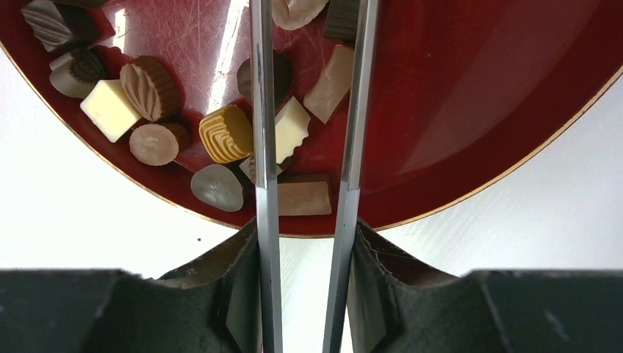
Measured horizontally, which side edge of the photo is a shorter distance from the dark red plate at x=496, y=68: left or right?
Right.
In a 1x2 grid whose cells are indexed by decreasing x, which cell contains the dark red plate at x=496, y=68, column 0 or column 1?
Column 0.
